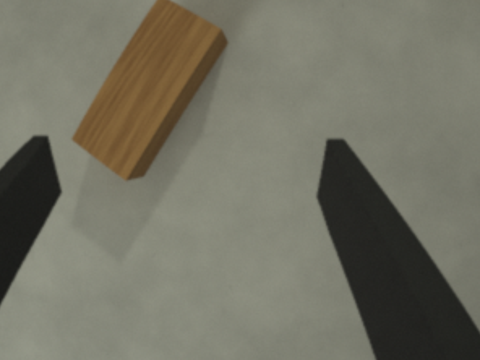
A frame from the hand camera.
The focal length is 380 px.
> how much the gripper must go left-right, up-down and front-back for touching the point at x=206, y=325, in millimeters? Format: JSON Positive means left and up and forward.
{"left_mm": -2, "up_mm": -121, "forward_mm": 24}
> What's the approach-axis offset to the block at x=150, y=88 from the fingertips, in millimeters? Format: JSON
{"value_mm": 68}
> How far are you from the point at x=385, y=161? Measure from the fingertips. [millimeters] Format: JSON
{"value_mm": 115}
> I need to center on the block at x=150, y=88. Shift left or right? Format: JSON
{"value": "left"}
